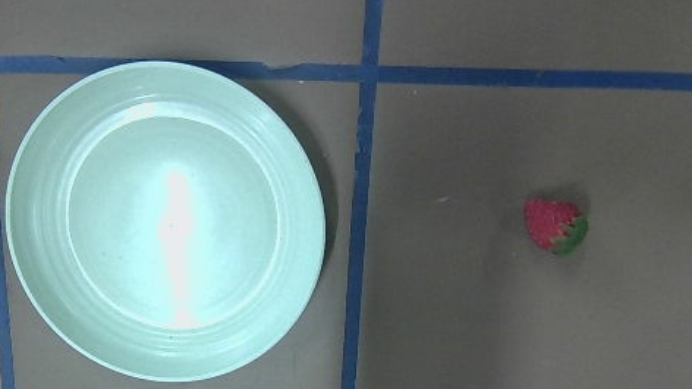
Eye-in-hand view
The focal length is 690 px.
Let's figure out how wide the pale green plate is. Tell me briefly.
Close to 7.7 in.
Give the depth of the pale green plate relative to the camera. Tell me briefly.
Somewhere near 17.2 in.
